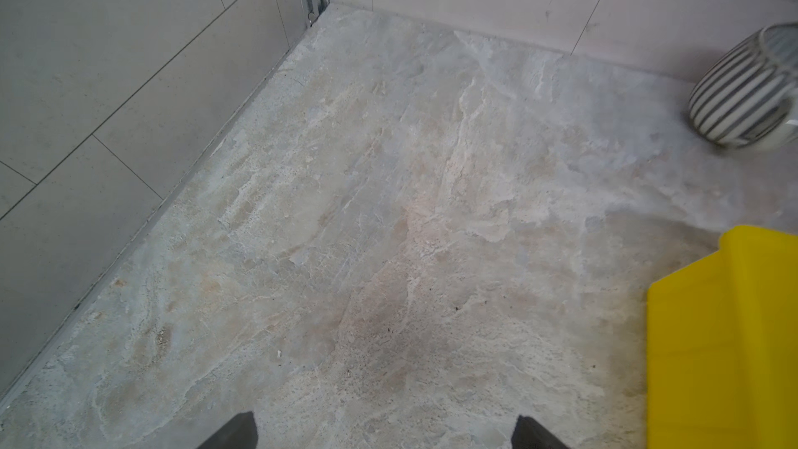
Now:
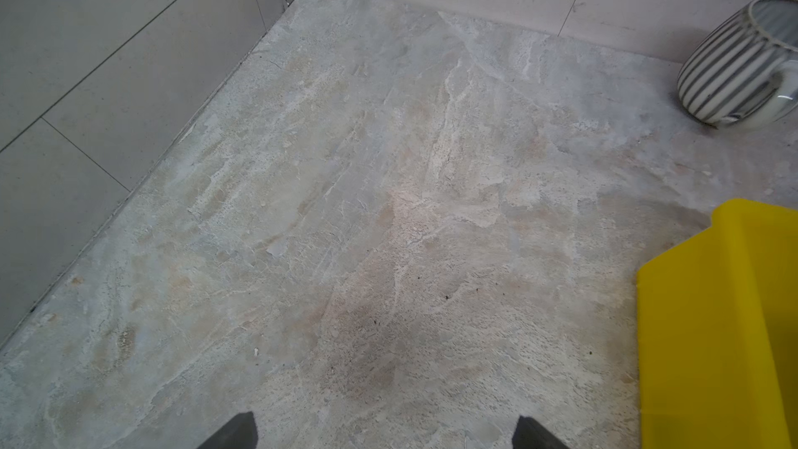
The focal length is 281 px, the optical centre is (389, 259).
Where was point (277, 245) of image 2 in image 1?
[299, 254]
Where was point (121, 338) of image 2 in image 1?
[159, 336]
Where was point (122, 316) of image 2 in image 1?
[159, 316]
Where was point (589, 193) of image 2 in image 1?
[597, 211]
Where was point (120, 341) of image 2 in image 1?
[157, 339]
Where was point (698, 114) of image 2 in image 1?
[709, 135]
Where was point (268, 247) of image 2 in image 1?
[291, 257]
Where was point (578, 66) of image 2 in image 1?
[590, 85]
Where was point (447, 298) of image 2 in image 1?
[456, 309]
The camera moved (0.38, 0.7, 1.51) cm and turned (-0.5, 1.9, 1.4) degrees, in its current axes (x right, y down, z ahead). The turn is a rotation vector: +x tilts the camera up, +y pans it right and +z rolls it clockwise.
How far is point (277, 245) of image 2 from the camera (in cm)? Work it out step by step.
Same point in image 1: (299, 254)
Lens distortion: small
With the camera's turn undone = (299, 254) rotated by (0.5, -1.9, -1.4) degrees = (288, 254)
Disparity in x = 288 - 277 = 11 px
Pixels from centre = 288 - 389 = -101 px
Depth = (focal length × move right - pixels from centre × move ahead) / disparity = (281 × 0.38 - (-101) × 1.51) / 11 = (106.78 - (-152.51)) / 11 = 259.29 / 11 = 23.6 cm
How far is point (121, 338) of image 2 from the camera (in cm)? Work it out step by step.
Same point in image 1: (159, 336)
Lens distortion: small
With the camera's turn undone = (159, 336) rotated by (0.5, -1.9, -1.4) degrees = (146, 341)
Disparity in x = 146 - 121 = 25 px
Pixels from centre = 146 - 389 = -243 px
Depth = (focal length × move right - pixels from centre × move ahead) / disparity = (281 × 0.38 - (-243) × 1.51) / 25 = (106.78 - (-366.93)) / 25 = 473.71 / 25 = 18.9 cm
